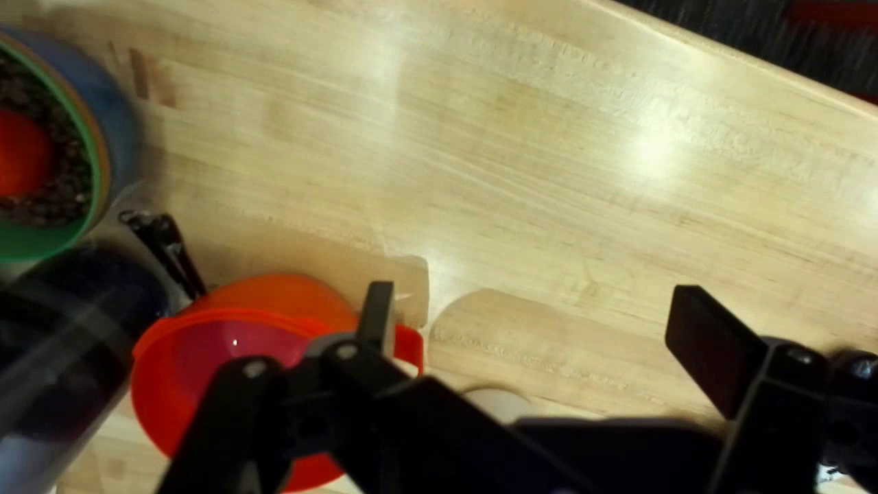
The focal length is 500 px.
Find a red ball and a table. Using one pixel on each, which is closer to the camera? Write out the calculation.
Red ball: at (24, 154), depth: about 24.8 cm
Table: at (520, 171), depth: about 30.1 cm
Compare the depths: 24.8 < 30.1
Closer to the camera: red ball
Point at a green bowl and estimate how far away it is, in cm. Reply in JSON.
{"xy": [31, 241], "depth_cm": 27.6}
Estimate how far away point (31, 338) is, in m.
0.25
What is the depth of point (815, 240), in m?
0.32
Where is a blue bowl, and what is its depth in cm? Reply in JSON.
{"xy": [123, 130], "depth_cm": 26.9}
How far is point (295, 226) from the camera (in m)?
0.32
